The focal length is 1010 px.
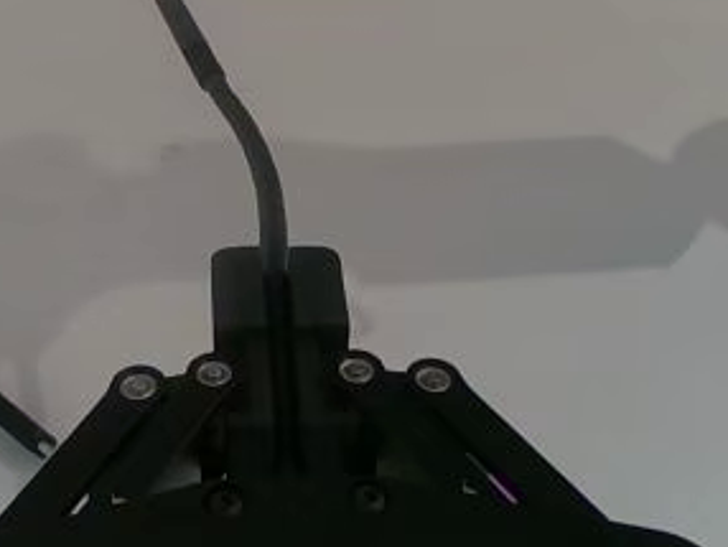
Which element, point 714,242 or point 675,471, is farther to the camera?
point 714,242

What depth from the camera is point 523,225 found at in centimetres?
35.6

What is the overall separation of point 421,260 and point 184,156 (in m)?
0.100

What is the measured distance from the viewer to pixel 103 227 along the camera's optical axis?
1.128 feet

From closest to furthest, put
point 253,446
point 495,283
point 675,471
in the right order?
point 253,446 → point 675,471 → point 495,283

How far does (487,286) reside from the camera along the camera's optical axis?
1.099 ft

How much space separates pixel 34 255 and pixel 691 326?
0.701 feet

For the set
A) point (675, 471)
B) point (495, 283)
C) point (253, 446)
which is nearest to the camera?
point (253, 446)

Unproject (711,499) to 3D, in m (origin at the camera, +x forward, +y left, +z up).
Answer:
(0.287, -0.092, -0.060)

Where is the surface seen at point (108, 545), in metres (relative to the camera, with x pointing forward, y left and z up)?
(0.107, 0.027, -0.029)

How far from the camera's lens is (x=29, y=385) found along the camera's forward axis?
294 millimetres

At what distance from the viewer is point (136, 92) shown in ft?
1.306

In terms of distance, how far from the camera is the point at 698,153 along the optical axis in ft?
1.269

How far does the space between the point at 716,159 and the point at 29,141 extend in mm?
259

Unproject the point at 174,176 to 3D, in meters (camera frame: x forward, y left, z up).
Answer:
(0.364, 0.070, 0.036)

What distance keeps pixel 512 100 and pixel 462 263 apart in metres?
0.094

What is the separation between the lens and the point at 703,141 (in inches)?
15.42

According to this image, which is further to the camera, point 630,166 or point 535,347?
point 630,166

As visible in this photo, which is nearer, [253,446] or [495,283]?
[253,446]

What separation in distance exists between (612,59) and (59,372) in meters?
0.262

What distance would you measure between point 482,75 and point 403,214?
93 millimetres

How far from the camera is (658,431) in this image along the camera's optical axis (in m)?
0.301

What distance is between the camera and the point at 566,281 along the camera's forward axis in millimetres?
339
